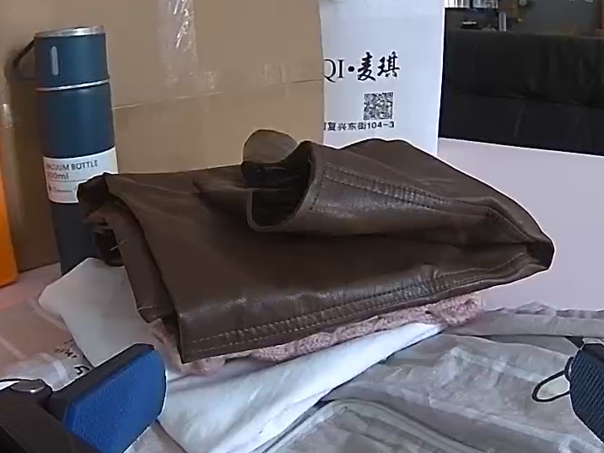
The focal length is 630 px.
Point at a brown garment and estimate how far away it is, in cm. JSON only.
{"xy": [274, 248], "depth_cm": 33.2}
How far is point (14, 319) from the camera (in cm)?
44.5
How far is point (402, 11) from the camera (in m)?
0.863
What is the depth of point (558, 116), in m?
1.819
